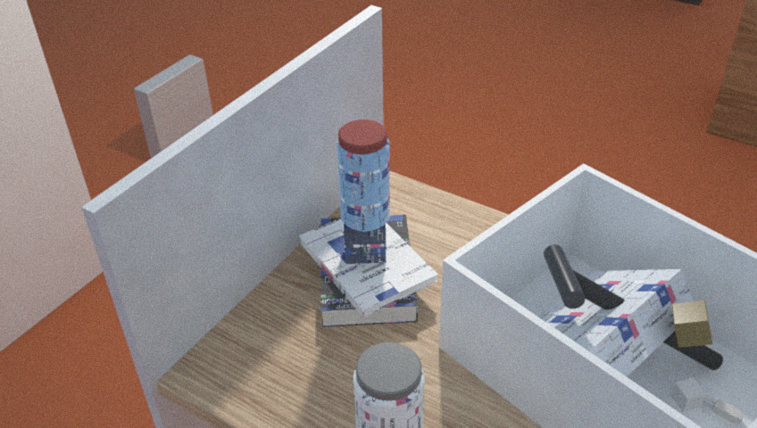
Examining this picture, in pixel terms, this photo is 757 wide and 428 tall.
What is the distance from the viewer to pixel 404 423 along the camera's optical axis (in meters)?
0.910

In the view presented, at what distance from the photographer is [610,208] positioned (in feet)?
3.752

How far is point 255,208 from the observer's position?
1138 mm

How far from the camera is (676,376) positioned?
1.062 meters

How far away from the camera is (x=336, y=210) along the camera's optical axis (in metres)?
1.348

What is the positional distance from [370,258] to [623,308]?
371mm

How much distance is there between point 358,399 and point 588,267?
495 mm

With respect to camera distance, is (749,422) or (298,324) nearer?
(749,422)

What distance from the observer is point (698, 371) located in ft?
3.506

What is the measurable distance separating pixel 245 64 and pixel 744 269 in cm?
270.9

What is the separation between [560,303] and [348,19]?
9.383ft

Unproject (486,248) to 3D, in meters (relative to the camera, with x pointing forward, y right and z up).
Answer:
(1.049, 0.145, -0.046)

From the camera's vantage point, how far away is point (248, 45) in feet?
11.595

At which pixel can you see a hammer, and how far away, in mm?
(609, 300), 1000 mm

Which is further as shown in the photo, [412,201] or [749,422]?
[412,201]

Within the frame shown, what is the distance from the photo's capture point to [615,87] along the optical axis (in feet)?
10.523

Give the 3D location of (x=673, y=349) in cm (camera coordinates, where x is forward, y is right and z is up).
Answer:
(109.8, 41.4, -19.1)

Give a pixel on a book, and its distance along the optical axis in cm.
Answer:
[369, 277], 115.0 cm

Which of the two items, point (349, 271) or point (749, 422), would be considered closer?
point (749, 422)
